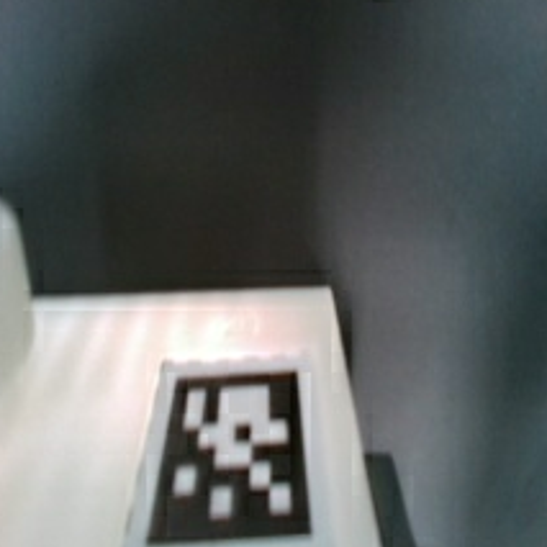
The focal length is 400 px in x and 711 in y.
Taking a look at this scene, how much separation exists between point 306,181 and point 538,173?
4.4 centimetres

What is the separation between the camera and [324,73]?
0.070 meters

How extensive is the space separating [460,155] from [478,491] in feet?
0.154

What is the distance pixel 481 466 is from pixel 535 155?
4.1cm

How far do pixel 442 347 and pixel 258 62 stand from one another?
0.165ft

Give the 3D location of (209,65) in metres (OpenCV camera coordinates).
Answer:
(-0.011, -0.021, 0.071)

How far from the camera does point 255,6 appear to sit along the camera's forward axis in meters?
0.069

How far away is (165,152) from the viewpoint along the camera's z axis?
75 mm

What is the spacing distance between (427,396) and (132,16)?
0.237 feet

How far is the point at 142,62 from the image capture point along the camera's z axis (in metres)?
0.071

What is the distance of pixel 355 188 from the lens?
0.075 m

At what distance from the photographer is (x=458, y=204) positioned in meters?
0.077

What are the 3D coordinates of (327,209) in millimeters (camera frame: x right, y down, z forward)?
(10, -7, 76)

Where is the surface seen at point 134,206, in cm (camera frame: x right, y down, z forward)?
(-2.6, -0.7, 7.7)

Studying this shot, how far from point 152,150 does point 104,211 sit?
0.012 m

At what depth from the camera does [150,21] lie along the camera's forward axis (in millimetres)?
69

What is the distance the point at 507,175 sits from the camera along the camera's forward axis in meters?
0.076

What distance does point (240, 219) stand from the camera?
0.255 feet
